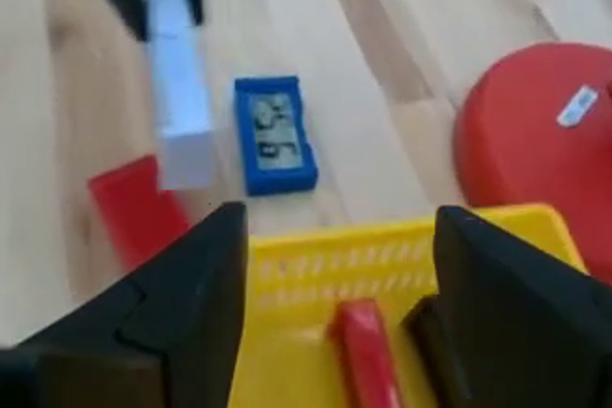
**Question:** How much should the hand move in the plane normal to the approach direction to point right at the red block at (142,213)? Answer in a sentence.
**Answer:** The sideways and vertical offset from the gripper's axis to the red block at (142,213) is 7.5 cm left and 7.5 cm down.

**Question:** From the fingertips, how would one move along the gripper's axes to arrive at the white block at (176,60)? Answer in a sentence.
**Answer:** The displacement from the fingertips to the white block at (176,60) in the end-effector frame is 4.7 cm left, 0.6 cm up and 10.0 cm forward.

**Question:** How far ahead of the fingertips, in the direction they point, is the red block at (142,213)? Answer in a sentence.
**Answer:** The approach-axis offset between the TCP and the red block at (142,213) is 14.4 cm.

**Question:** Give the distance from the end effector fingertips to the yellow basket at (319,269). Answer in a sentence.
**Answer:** The separation between the fingertips and the yellow basket measures 13.6 cm.

